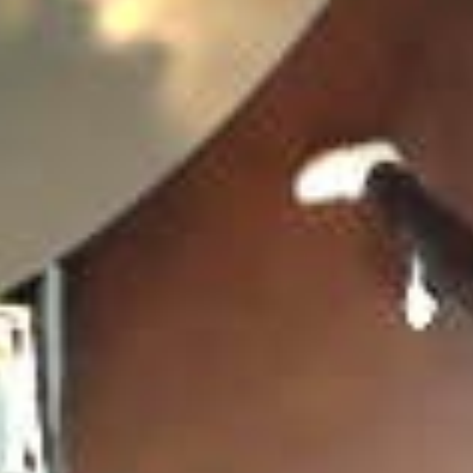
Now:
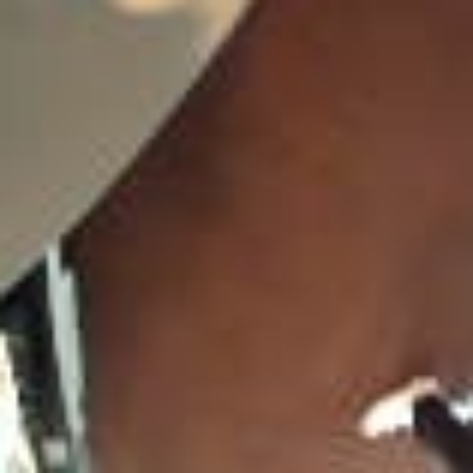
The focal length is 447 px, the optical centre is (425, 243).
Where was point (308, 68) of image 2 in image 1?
[306, 93]
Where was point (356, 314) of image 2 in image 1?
[333, 333]
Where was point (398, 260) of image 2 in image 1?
[377, 283]
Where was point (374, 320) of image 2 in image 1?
[350, 340]
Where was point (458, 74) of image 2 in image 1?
[445, 109]
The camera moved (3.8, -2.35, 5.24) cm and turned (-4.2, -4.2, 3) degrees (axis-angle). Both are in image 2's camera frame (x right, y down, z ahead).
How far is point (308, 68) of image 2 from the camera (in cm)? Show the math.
In image 1: (306, 93)
Lens distortion: too large to triangulate
Depth by eye ~ 101.0 cm
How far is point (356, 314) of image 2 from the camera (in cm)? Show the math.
In image 1: (333, 333)
Lens distortion: small
Corrected for the turn = (333, 333) rotated by (4.2, 4.2, -3) degrees = (371, 302)
Disparity in x = 371 - 356 = 15 px
Pixels from centre = 371 - 425 = -54 px
Depth = (focal length * move right - pixels from centre * move ahead) / disparity = (447 * 3.8 - (-54) * 5.24) / 15 = (1698.6 - (-282.96)) / 15 = 1981.56 / 15 = 132.1 cm
